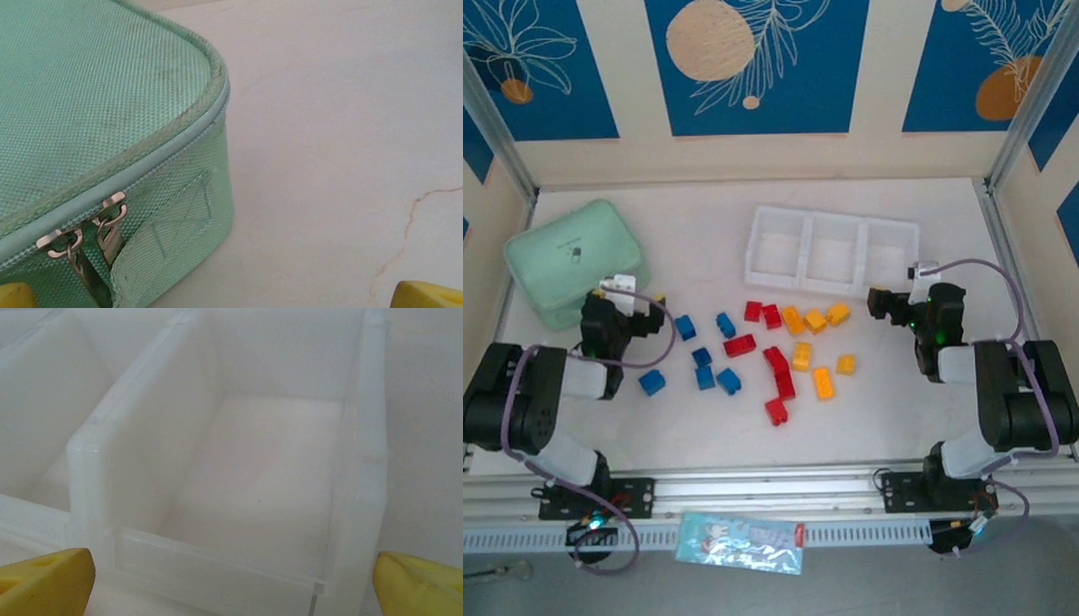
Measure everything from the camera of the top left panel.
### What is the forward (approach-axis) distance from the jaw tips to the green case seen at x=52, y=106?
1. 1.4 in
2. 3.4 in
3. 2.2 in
3. 2.2 in

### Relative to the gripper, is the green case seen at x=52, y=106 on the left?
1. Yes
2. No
1. Yes

